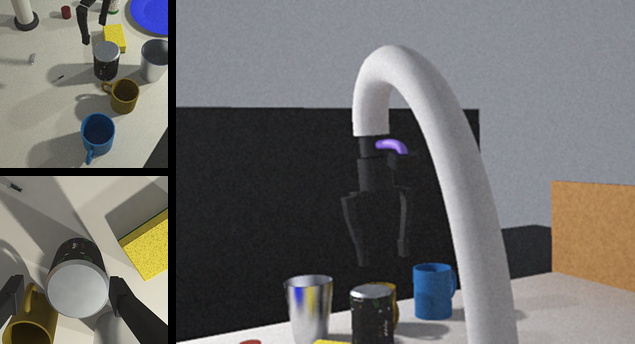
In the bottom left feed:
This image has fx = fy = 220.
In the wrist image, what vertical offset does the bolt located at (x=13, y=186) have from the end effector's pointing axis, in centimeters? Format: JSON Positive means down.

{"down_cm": -7.1}

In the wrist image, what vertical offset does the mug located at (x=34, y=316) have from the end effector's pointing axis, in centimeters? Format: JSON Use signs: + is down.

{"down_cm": 10.0}

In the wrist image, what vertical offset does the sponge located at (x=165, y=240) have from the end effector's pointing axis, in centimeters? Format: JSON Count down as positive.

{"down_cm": -0.5}

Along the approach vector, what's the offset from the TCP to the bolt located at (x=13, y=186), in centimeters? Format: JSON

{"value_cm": 16.6}

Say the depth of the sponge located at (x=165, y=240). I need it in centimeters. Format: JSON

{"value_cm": 28.7}

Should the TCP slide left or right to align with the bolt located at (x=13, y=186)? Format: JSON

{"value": "left"}

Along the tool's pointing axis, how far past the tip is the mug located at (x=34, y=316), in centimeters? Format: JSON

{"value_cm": 9.7}

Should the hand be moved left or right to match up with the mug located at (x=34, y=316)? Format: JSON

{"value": "left"}

